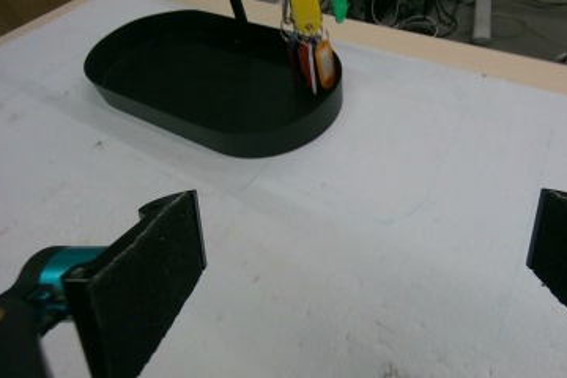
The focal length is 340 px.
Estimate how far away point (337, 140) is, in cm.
30.3
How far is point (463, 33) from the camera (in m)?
1.51
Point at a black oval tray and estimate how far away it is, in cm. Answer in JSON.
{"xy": [188, 68], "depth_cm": 38.9}
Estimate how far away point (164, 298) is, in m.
0.07
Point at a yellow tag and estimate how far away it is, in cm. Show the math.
Pixel: (304, 22)
Edge pixels: (293, 18), (320, 18)
Span in pixels = 320 − 293 = 27 px
True span ≈ 2.2 cm
Depth = focal length × true span / span in pixels = 340 × 2.2 / 27 = 27.7 cm
